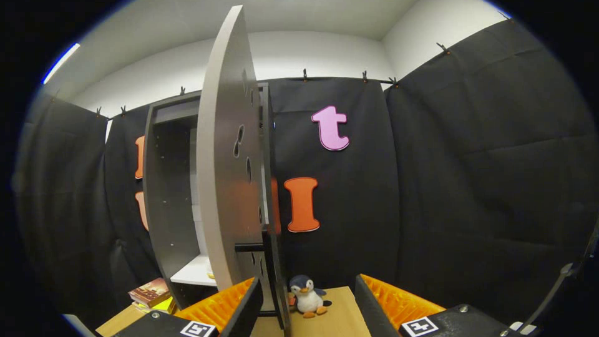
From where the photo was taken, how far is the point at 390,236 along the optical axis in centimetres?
96.9

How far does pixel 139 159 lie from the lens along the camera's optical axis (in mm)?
947

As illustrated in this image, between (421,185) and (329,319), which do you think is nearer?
(329,319)

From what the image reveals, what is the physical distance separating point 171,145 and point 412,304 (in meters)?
0.796

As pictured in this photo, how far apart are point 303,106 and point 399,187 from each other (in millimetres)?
729

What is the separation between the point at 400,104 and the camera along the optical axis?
3.391ft

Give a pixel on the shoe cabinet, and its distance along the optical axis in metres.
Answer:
(170, 199), 0.599 metres

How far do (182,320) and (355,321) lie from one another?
81.6 centimetres

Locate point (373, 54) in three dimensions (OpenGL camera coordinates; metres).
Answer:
(0.599, 1.149, -1.410)

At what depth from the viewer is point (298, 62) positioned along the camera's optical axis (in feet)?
4.321

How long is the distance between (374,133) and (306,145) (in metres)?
0.383

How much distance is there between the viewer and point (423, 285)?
0.726 metres

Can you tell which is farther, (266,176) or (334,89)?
(334,89)

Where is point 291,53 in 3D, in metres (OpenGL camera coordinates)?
(-0.076, 1.014, -1.333)

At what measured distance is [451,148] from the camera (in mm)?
700

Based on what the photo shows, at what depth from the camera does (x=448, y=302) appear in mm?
538

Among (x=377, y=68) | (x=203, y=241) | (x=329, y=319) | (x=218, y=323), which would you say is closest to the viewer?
(x=218, y=323)

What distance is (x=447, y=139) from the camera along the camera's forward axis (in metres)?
0.718
